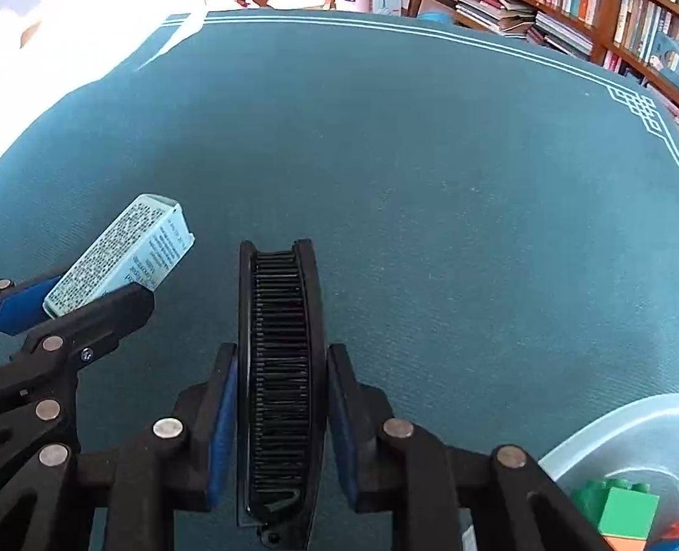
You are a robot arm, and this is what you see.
Question: Of the two, the spot at (336, 355) and the spot at (259, 214), which one is farther back? Format: JSON
Answer: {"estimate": "spot at (259, 214)"}

Question: Give me the depth of the spot at (423, 160). Report lengths in cm. A rough figure will do. Format: JSON
Answer: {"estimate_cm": 22}

Question: The spot at (393, 163) is it farther from camera than the spot at (237, 39)? Format: JSON
Answer: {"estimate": false}

Question: Taking the spot at (604, 268) as the reference, how far behind it is the spot at (411, 59) in depth? Report lengths in cm. A rough figure will do. Format: JSON
Answer: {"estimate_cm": 12}

Question: how far is it the spot at (393, 163) to the spot at (423, 160)
Report lengths in cm. A rough figure will do. Format: JSON
Answer: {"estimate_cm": 2}

Question: Between the spot at (411, 59) and the spot at (259, 214), how far is it? Report lengths in cm. A rough figure will do. Format: JSON
Answer: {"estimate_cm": 22}

